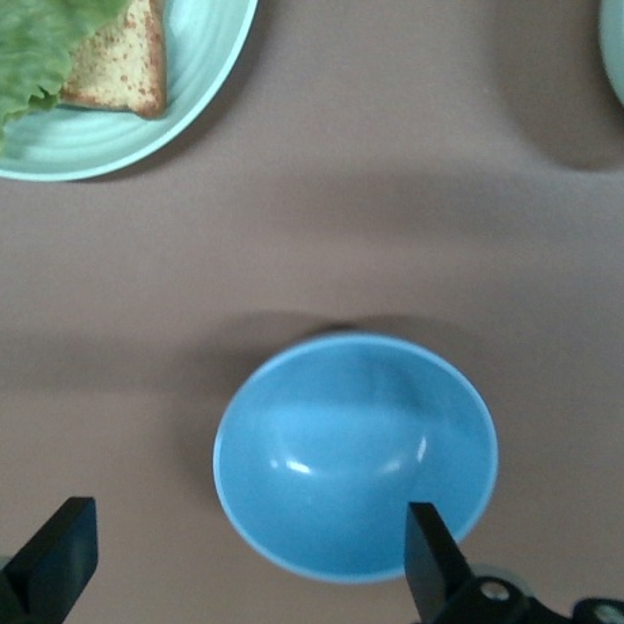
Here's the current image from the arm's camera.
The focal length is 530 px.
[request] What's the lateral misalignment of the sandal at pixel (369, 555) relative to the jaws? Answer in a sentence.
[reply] I don't see any sandal in this image.
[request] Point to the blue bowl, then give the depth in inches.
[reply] (356, 455), 11.9 in
